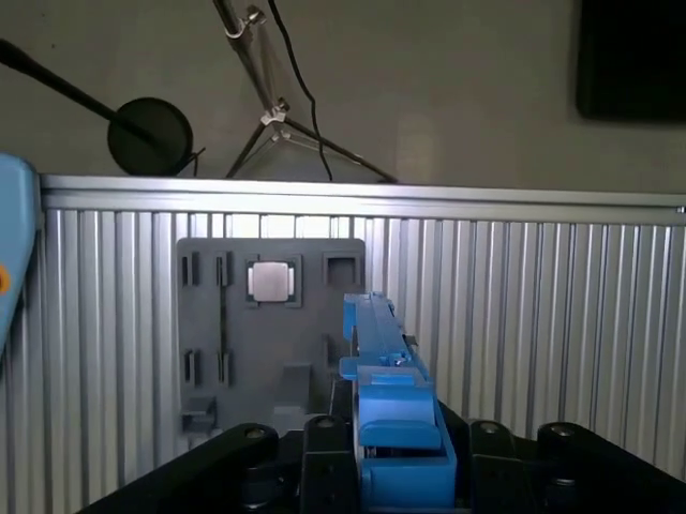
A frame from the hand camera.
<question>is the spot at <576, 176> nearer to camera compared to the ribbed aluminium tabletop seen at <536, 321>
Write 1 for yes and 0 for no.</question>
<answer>0</answer>
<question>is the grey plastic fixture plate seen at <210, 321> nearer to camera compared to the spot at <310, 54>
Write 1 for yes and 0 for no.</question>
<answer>1</answer>
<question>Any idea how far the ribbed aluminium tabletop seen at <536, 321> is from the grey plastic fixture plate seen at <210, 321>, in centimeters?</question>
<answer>37.6cm.</answer>
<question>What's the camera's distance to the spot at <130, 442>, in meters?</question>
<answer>0.462m.</answer>
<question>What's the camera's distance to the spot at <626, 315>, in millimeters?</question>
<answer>503mm.</answer>
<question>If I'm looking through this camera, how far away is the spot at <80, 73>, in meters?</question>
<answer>1.210m.</answer>
